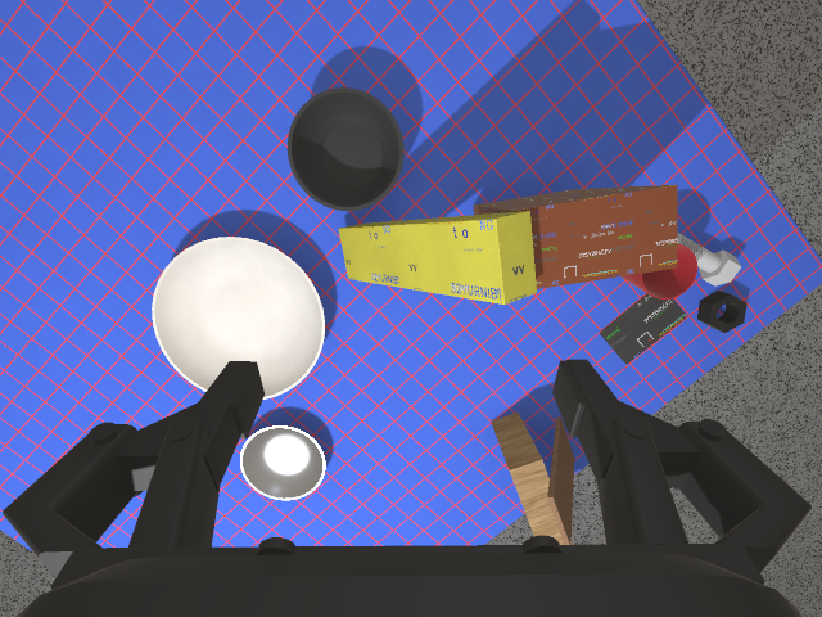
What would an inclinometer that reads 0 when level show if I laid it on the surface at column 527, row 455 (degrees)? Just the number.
90
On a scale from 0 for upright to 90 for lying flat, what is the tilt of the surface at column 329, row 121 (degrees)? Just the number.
36
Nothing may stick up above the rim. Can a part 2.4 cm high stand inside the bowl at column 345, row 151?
yes
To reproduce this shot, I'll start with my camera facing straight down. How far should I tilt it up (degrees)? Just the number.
15
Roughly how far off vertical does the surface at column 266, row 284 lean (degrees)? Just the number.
89
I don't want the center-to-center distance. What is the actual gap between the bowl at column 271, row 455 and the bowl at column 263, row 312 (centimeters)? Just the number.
4.0
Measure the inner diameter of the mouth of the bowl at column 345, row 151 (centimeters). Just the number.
9.9
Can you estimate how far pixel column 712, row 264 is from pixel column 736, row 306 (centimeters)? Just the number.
6.3
